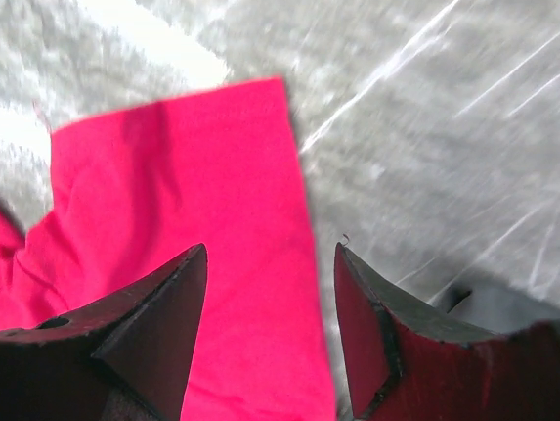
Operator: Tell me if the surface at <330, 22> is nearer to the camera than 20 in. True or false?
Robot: true
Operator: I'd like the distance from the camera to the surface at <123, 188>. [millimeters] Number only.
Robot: 193
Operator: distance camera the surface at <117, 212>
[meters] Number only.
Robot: 0.20
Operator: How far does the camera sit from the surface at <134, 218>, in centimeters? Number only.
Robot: 20
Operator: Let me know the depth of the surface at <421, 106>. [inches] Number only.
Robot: 8
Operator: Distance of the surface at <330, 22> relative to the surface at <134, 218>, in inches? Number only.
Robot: 5
